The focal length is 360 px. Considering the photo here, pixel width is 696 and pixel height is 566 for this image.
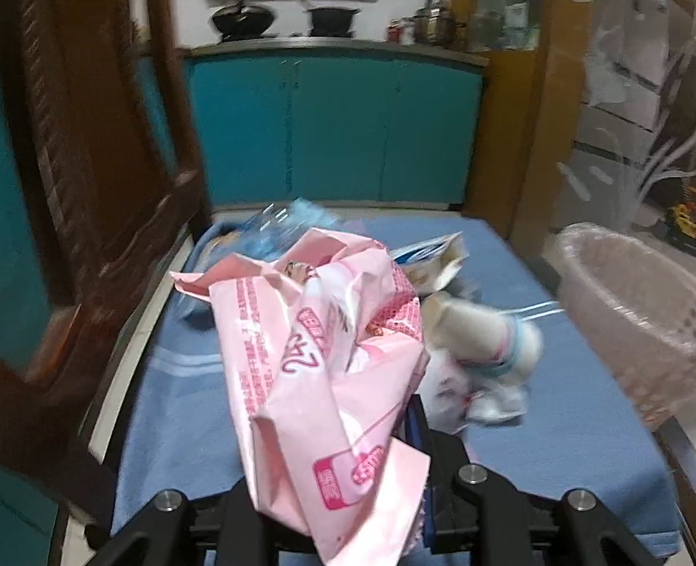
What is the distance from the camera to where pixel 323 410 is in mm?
71

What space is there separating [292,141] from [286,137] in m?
0.030

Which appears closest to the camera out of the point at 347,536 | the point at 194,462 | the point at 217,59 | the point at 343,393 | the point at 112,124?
the point at 347,536

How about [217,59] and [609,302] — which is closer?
[609,302]

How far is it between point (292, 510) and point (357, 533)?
0.015m

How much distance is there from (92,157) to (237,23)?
155.4cm

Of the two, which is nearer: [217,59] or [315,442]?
[315,442]

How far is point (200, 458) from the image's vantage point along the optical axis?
0.196m

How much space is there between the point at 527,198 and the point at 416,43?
1139mm

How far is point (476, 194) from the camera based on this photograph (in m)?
1.603

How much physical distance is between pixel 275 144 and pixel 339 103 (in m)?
0.325

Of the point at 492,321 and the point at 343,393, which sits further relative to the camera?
the point at 492,321

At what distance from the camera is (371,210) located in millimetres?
1666

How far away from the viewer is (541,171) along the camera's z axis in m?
1.088

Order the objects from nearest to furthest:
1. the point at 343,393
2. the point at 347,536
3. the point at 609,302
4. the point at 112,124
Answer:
the point at 347,536 < the point at 343,393 < the point at 112,124 < the point at 609,302

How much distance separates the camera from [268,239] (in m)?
0.292

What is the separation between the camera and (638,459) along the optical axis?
0.579 feet

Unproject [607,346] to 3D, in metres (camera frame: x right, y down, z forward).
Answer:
(0.258, 0.057, 0.287)

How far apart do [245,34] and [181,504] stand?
1795 mm

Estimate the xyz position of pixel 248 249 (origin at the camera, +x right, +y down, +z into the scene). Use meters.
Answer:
(-0.083, -0.028, 0.290)

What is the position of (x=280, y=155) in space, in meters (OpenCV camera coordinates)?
(-0.301, -0.564, 1.503)

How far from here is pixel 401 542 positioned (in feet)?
0.198

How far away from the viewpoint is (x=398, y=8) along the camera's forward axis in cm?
154.6
